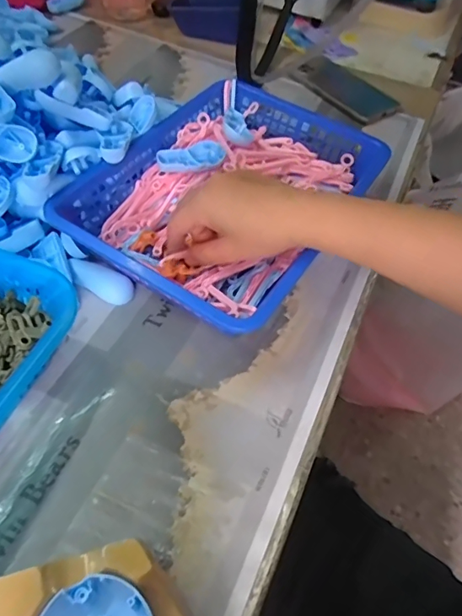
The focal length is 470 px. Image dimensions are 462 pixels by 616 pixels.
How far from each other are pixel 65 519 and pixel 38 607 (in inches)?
3.00

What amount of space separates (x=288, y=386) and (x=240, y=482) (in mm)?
86

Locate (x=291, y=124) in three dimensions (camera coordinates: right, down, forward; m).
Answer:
(0.068, -0.206, 0.529)

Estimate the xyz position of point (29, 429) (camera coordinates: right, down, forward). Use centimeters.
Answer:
(-14.9, 8.9, 34.6)

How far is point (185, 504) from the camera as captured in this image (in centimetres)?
32.2

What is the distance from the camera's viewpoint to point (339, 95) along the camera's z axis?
67.4 centimetres

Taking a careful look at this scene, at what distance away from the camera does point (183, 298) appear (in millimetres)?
352

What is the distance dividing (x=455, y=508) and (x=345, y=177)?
2.795ft

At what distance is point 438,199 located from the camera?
2.995 ft

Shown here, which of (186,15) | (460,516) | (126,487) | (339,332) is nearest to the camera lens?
(126,487)

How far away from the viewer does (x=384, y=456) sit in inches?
42.49

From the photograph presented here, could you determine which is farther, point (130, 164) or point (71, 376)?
point (130, 164)

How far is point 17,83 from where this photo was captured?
40.5 centimetres

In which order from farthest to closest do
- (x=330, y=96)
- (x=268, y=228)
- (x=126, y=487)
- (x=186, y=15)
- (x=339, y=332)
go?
(x=186, y=15) → (x=330, y=96) → (x=339, y=332) → (x=268, y=228) → (x=126, y=487)

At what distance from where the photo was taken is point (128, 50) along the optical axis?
0.693m

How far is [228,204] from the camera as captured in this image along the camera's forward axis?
1.191 feet

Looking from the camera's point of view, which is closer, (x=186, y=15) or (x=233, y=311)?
(x=233, y=311)

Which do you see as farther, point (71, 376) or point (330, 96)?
point (330, 96)

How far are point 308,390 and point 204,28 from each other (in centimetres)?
62.4

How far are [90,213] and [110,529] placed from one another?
0.898 feet

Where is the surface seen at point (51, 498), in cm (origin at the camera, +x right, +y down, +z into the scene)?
(-12.2, 12.9, 31.9)

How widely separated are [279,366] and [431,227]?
0.518ft

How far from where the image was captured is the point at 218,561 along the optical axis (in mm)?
302
